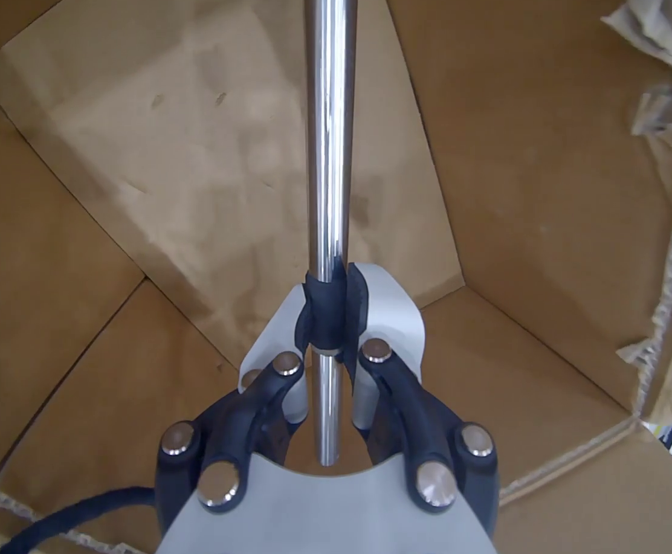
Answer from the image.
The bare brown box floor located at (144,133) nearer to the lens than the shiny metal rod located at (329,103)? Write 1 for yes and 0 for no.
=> 0
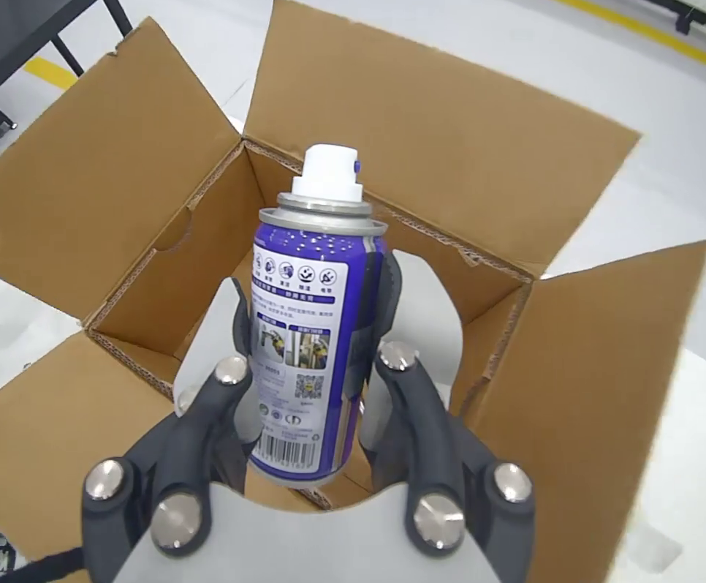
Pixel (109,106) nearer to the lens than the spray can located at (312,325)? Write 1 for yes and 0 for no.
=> 0
